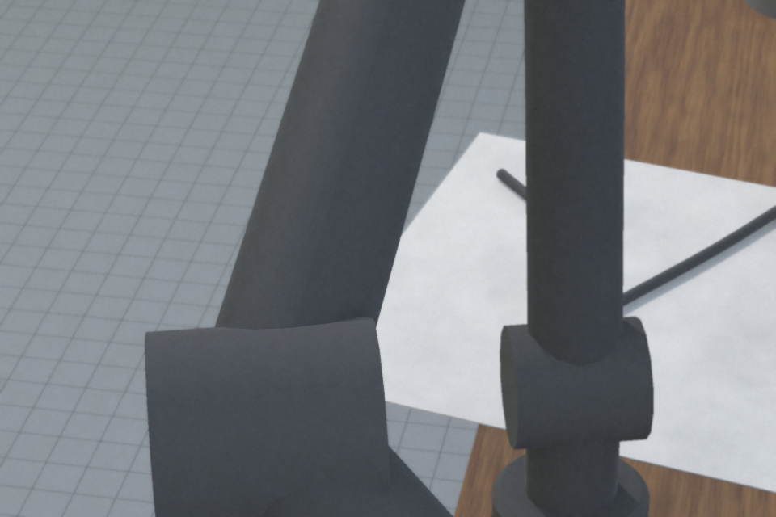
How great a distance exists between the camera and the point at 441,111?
123.04 inches

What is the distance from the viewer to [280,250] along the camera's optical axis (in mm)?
599

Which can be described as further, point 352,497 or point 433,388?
point 433,388

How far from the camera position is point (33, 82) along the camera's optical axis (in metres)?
3.22

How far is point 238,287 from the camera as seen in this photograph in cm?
59.9

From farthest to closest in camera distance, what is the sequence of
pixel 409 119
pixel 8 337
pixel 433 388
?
pixel 8 337 → pixel 433 388 → pixel 409 119

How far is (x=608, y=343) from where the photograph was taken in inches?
38.43

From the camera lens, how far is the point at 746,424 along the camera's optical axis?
3.707 feet

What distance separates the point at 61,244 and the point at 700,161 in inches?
63.22

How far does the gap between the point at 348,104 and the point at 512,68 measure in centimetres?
262.6

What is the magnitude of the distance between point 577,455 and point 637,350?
0.06 m

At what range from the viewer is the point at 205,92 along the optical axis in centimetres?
318.5

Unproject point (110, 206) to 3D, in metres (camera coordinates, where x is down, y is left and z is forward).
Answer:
(-0.069, 0.369, 2.919)

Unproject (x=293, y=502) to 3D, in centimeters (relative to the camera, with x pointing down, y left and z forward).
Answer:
(6.3, 2.5, 56.8)

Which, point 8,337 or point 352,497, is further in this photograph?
point 8,337

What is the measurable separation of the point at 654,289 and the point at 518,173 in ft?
0.49

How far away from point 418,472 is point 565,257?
1.49 meters

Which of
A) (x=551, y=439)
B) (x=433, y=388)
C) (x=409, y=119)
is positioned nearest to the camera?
(x=409, y=119)

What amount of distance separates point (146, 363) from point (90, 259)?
2.26m

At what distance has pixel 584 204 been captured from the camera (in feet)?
3.10

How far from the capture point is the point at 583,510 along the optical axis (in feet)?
3.33

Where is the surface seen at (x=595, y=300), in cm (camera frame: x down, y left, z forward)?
(1.8, -9.1, 96.4)
